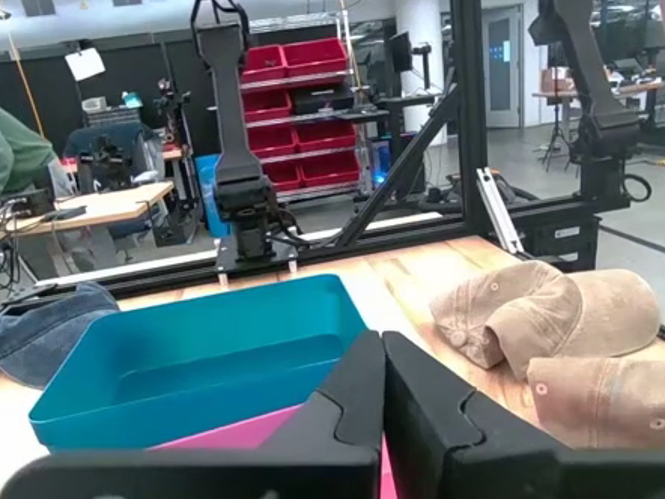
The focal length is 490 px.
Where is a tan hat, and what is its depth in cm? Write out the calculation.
Pixel: (522, 313)
Edges: (448, 339), (650, 289)
Size in the image = √((650 - 448)² + (339 - 289)²) = 208 px
Actual size ≈ 17.8 cm
Depth = focal length · actual size / size in the image = 490 · 17.8 / 208 = 41.9 cm
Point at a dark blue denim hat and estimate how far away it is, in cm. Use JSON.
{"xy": [24, 343], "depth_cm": 55.5}
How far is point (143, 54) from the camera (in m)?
3.533
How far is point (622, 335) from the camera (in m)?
0.412
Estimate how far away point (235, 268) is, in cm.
73.2
